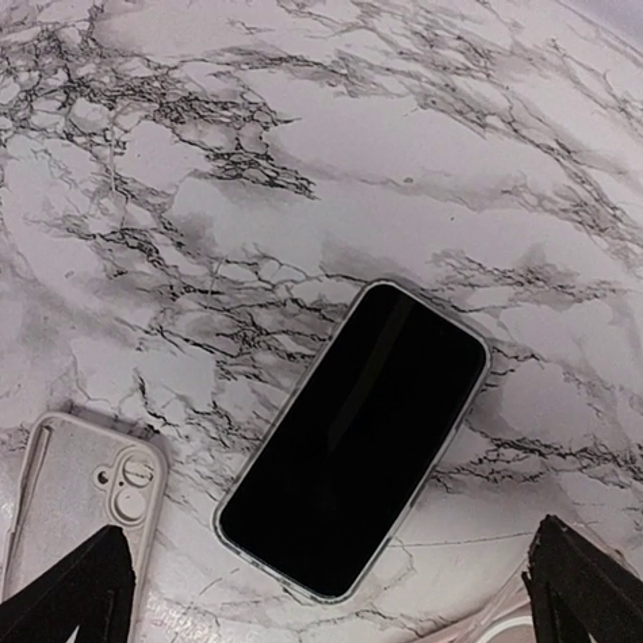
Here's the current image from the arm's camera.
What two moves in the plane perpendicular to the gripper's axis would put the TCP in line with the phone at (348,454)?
Right: 0.9 centimeters, then down: 5.8 centimeters.

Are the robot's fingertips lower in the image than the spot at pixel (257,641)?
No.

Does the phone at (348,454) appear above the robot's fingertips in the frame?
Yes.

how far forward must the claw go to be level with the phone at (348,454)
9.9 centimeters.

